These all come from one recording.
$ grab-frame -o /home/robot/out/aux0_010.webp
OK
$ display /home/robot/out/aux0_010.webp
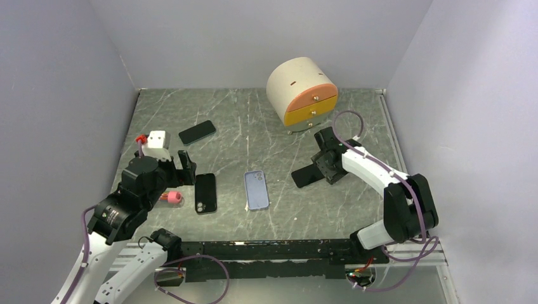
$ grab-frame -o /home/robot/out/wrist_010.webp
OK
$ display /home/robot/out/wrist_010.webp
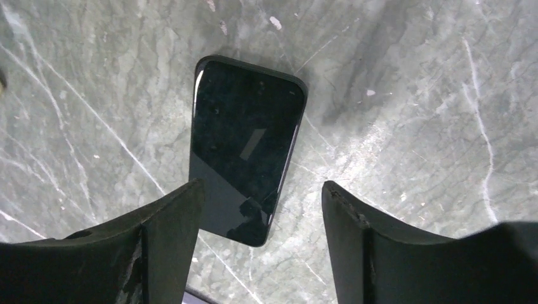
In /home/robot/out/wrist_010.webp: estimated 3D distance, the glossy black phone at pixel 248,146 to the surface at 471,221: 16.1 centimeters
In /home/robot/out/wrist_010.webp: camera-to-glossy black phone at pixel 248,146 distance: 18.7 centimeters
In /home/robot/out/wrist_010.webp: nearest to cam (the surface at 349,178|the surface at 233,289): the surface at 349,178
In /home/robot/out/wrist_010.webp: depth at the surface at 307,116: 17.7 centimeters
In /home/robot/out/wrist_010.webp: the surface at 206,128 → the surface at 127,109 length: 6.7 centimeters
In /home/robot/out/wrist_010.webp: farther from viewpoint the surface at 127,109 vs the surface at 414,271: the surface at 127,109
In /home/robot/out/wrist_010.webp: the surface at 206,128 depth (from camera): 18.8 centimeters
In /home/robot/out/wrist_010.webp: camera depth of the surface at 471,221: 18.5 centimeters
